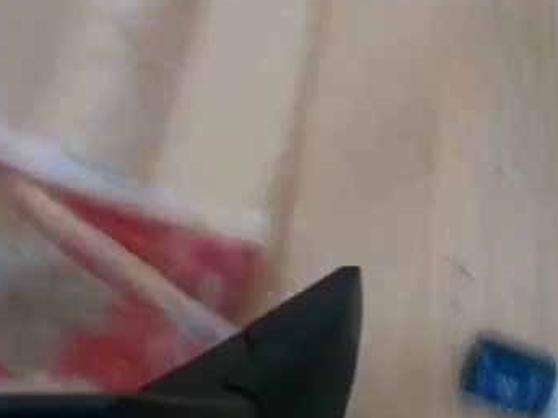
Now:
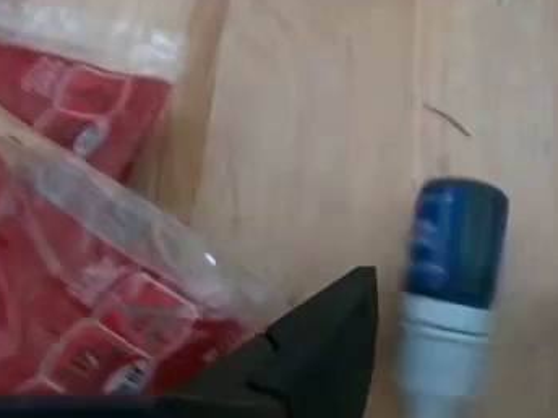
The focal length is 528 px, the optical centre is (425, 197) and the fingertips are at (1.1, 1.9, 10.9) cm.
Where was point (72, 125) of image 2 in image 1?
[193, 278]
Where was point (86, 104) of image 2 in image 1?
[203, 263]
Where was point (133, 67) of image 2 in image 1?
[235, 234]
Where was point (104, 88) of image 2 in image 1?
[214, 250]
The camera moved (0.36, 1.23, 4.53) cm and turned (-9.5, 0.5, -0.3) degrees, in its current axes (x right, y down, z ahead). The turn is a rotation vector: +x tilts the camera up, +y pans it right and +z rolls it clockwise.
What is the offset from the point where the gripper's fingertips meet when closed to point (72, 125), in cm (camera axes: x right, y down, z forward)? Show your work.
Same point in image 1: (193, 278)
Lens distortion: small
Corrected for the turn = (193, 278) rotated by (9.5, -0.5, 0.3) degrees = (190, 189)
Disparity in x = 190 − 72 = 118 px
Pixels from centre = 190 − 425 = -235 px
Depth = (focal length × move right − pixels from centre × move ahead) / disparity = (528 × 0.36 − (-235) × 4.53) / 118 = (190.08 − (-1064.55)) / 118 = 1254.63 / 118 = 10.6 cm
Right of the camera = (x − centre x) × depth / focal length = (72 − 425) × 10.6 / 528 = -7.1 cm
Down from the camera = (y − centre y) × depth / focal length = (125 − 197) × 10.6 / 528 = -1.4 cm
From the fingertips = (right, down, depth) − fingertips = (-7.1, -1.4, 10.6) − (1.1, 1.9, 10.9) = (-8.2, -3.3, -0.3) cm
Between the fingers? no
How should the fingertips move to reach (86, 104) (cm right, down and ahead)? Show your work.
Same point in image 1: (203, 263)
Lens distortion: small
Corrected for the turn = (203, 263) rotated by (9.5, -0.5, 0.3) degrees = (199, 174)
Disparity in x = 199 − 86 = 113 px
Pixels from centre = 199 − 425 = -226 px
Depth = (focal length × move right − pixels from centre × move ahead) / disparity = (528 × 0.36 − (-226) × 4.53) / 113 = (190.08 − (-1023.78)) / 113 = 1213.86 / 113 = 10.7 cm
Right of the camera = (x − centre x) × depth / focal length = (86 − 425) × 10.7 / 528 = -6.9 cm
Down from the camera = (y − centre y) × depth / focal length = (104 − 197) × 10.7 / 528 = -1.9 cm
From the fingertips = (right, down, depth) − fingertips = (-6.9, -1.9, 10.7) − (1.1, 1.9, 10.9) = (-8.0, -3.8, -0.2) cm
Between the fingers? no
